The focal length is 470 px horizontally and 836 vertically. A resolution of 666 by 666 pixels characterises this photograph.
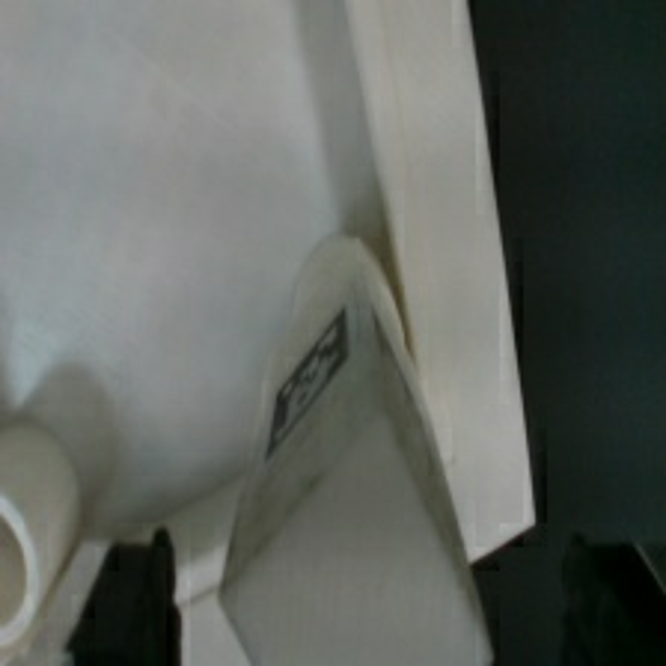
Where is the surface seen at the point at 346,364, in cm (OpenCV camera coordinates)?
(0.2, 0.4, 8.3)

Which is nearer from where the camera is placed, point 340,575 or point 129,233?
point 340,575

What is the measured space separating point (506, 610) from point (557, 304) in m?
0.068

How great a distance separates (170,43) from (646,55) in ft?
0.479

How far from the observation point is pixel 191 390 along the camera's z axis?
0.159 metres

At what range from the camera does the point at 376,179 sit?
14.8cm

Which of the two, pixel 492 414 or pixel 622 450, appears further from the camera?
pixel 622 450

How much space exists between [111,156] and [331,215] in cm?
6.8

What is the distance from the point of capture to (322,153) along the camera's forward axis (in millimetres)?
146

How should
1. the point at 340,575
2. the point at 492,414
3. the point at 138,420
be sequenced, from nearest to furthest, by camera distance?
the point at 340,575
the point at 492,414
the point at 138,420

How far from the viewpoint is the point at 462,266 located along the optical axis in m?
0.126

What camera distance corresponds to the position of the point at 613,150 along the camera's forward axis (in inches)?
5.94

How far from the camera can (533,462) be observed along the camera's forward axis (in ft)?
0.551

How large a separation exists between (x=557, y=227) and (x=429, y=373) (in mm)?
58

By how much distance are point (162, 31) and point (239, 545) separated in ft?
0.339

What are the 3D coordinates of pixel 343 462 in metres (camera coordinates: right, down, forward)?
(0.001, 0.010, 0.064)

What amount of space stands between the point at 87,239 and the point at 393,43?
10.2 centimetres

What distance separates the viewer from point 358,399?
2.81 inches

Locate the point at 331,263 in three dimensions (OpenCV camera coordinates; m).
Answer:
(-0.002, -0.011, 0.141)

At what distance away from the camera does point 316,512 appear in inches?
2.56

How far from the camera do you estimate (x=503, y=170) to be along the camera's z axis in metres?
0.150

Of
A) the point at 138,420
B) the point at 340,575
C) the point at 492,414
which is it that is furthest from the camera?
the point at 138,420
